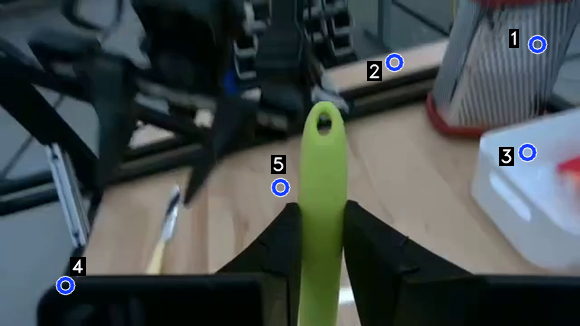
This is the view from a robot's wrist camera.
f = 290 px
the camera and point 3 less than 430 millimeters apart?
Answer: Yes
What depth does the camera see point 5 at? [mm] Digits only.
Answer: 431
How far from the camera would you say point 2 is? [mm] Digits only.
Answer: 578
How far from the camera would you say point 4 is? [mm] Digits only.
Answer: 35
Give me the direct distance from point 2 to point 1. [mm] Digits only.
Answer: 242
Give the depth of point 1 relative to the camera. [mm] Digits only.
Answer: 367
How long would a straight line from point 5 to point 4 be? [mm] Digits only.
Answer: 397
